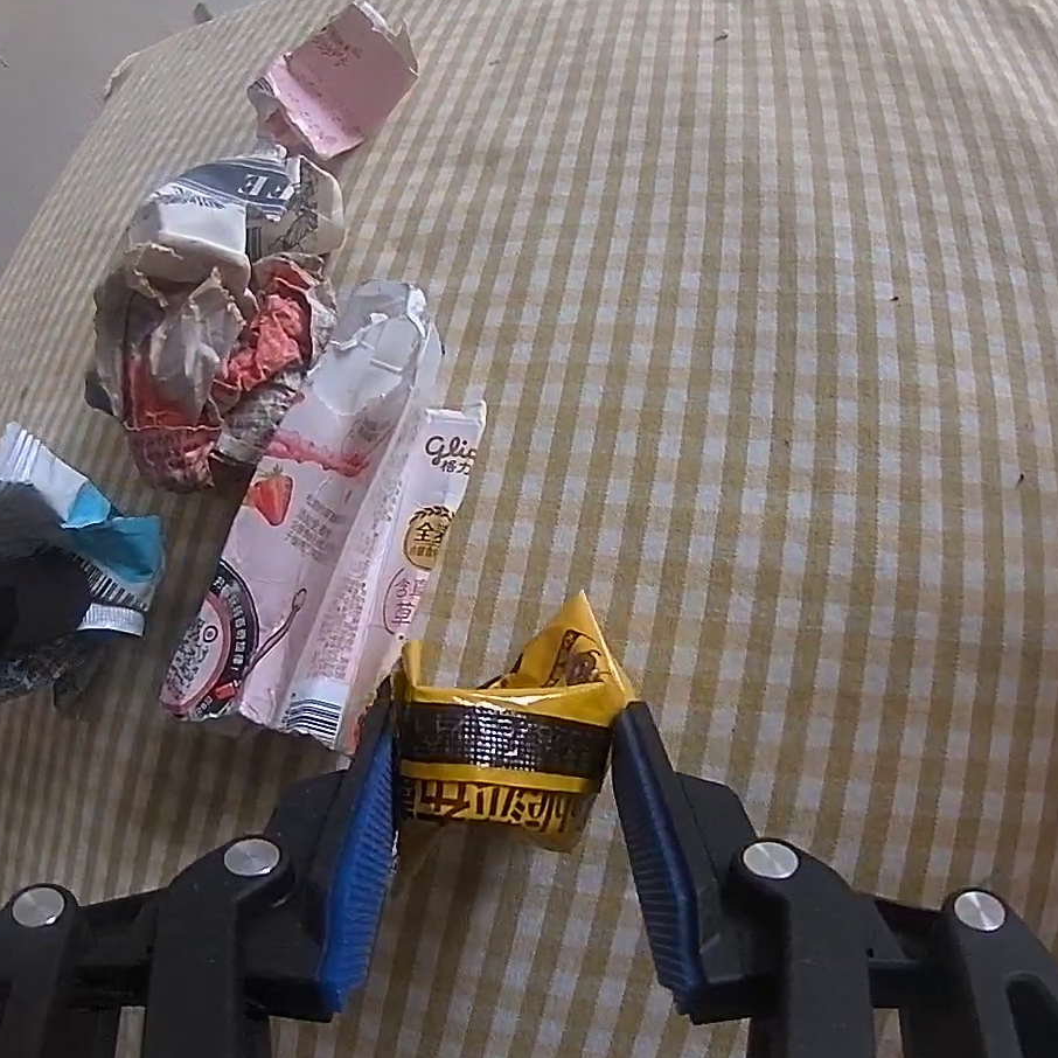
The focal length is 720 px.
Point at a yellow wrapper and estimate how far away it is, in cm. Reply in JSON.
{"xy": [514, 750], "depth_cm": 11.0}
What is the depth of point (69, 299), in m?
0.263
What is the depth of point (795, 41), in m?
0.192
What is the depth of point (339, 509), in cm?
14.8
